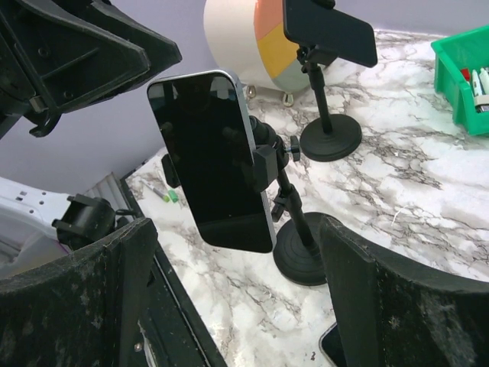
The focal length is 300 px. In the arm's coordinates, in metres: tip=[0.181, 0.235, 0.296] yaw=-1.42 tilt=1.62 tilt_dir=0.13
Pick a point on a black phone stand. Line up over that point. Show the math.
Black phone stand: pixel (296, 251)
Spot straight below the gripper: (330, 358)
Error right in the picture ≈ -0.021 m
Error up in the picture ≈ 0.135 m
Picture right, in the arm's axes = (cos(yaw), sin(yaw)) = (cos(-1.42), sin(-1.42)) = (0.150, -0.989)
Picture up, in the arm's axes = (-sin(yaw), cos(yaw)) = (0.989, 0.150)
Move = error right · picture right + error up · picture up = -0.021 · (0.150, -0.989) + 0.135 · (0.989, 0.150) = (0.130, 0.041) m
Target = tip + move = (0.181, 0.235) + (0.130, 0.041) = (0.311, 0.276) m
Length of the move = √(0.130² + 0.041²) = 0.136 m
Already lined up (within 0.02 m)? 0.136 ≥ 0.02, so no
